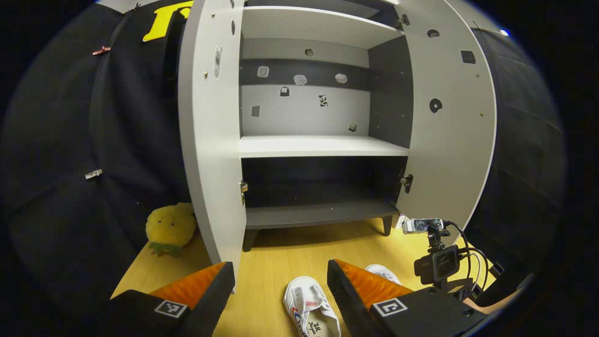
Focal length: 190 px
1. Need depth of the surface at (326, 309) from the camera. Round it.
About 28 cm.
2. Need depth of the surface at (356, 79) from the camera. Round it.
About 65 cm.
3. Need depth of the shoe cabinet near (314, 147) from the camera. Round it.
About 44 cm.
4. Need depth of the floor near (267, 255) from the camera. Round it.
About 48 cm.
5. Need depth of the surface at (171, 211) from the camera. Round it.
About 48 cm.
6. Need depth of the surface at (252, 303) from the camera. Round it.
About 31 cm.
